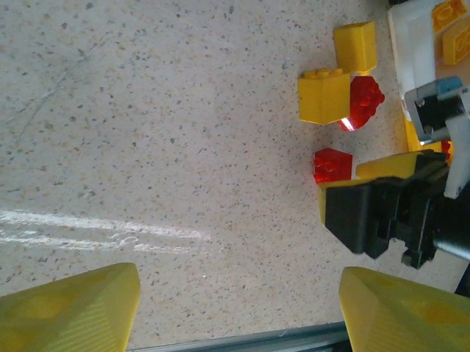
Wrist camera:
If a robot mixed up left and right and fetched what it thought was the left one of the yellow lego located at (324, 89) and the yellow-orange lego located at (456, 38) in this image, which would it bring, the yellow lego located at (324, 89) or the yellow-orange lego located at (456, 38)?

The yellow-orange lego

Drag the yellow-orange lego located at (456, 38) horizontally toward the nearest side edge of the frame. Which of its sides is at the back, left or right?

Left

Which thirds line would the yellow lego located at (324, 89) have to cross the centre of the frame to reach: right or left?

Left

